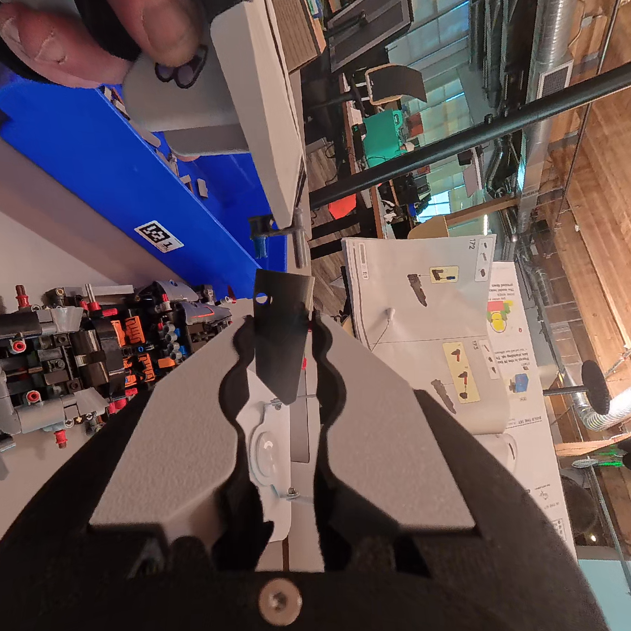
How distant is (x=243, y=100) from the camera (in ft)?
0.410

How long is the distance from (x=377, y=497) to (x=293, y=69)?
0.887 metres

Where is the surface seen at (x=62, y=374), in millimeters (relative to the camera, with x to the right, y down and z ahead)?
(-171, 41, 228)

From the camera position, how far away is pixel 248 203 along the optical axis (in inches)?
21.42

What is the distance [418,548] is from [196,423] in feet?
0.167

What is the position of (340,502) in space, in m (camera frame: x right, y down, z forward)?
(0.005, 0.037, 0.068)

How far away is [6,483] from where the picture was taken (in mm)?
207

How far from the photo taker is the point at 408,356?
0.443 meters

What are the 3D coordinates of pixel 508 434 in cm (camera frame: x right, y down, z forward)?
(24.4, 15.5, 46.8)

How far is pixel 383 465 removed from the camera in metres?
0.072

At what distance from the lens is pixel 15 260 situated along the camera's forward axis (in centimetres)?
25.3

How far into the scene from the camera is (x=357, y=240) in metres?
0.457

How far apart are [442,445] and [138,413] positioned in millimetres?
69

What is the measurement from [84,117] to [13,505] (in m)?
0.263

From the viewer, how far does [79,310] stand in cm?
23.9

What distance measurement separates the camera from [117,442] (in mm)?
72

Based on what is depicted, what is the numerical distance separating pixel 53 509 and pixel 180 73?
0.141m
